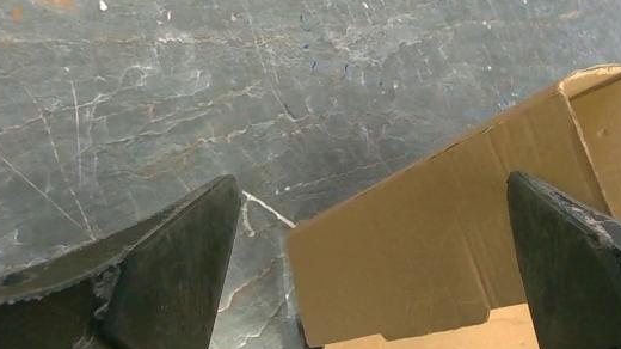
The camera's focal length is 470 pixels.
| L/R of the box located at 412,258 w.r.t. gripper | right |
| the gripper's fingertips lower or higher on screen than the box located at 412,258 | higher |
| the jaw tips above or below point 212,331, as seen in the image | above |
